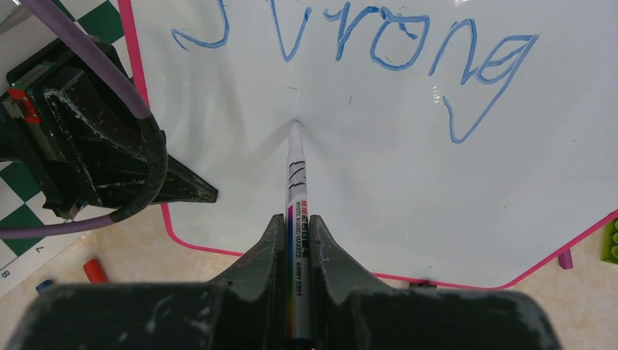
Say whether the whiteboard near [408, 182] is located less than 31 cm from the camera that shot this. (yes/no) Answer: Yes.
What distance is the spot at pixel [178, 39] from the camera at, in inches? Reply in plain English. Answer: The camera sees the spot at pixel [178, 39] at a depth of 6 in.
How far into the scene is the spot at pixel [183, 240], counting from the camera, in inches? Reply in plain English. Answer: The spot at pixel [183, 240] lies at roughly 12 in from the camera.
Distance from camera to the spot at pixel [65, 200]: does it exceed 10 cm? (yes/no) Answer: Yes.
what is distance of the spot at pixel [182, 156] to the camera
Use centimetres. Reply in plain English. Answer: Looking through the camera, the spot at pixel [182, 156] is about 22 cm away.
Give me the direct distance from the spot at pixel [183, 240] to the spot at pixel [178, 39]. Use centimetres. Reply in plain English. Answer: The distance separating the spot at pixel [183, 240] and the spot at pixel [178, 39] is roughly 19 cm.
